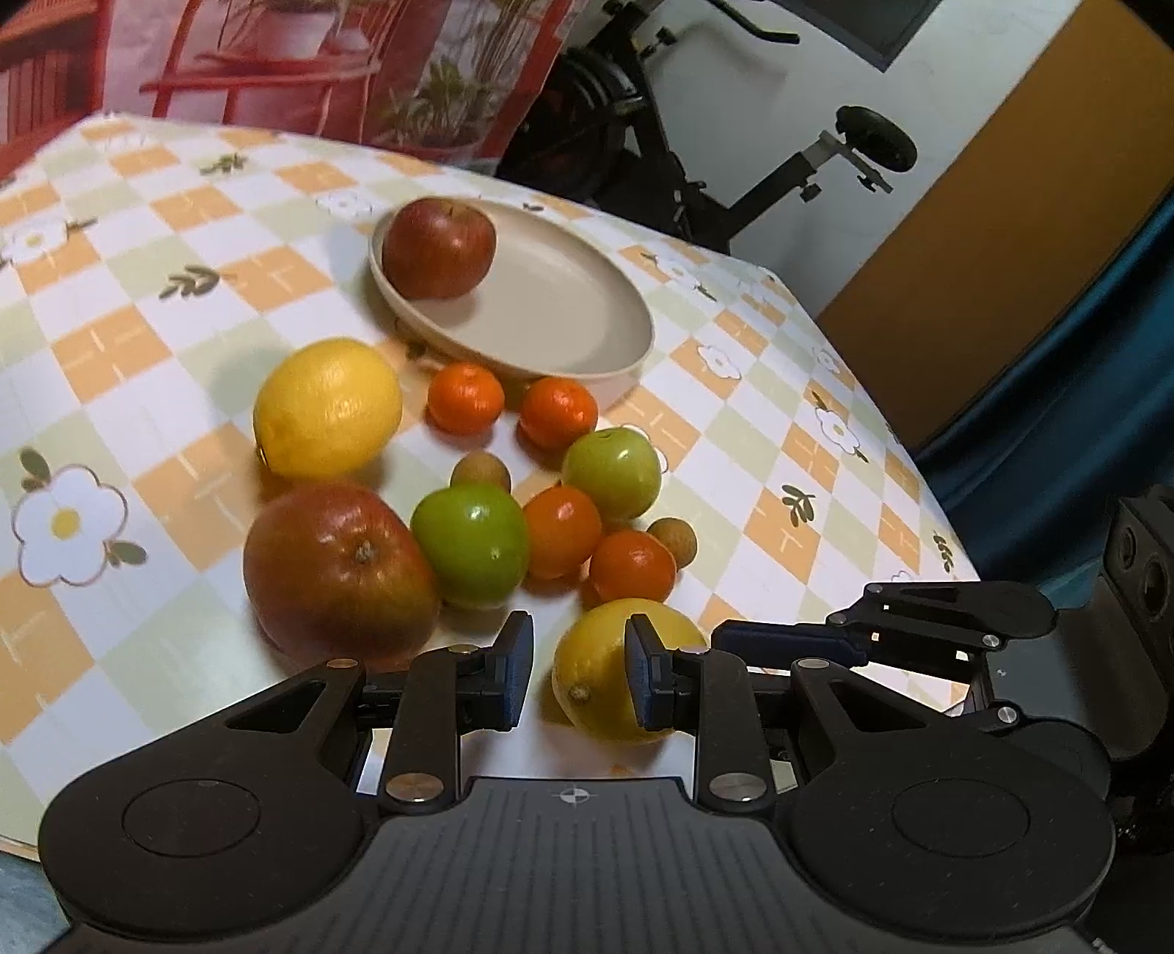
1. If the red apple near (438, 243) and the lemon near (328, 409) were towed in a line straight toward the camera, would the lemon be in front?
Yes.
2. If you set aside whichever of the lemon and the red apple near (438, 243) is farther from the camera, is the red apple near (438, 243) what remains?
No.
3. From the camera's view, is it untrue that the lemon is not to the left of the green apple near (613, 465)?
Yes.
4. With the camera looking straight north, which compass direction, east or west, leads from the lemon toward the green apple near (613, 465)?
East.
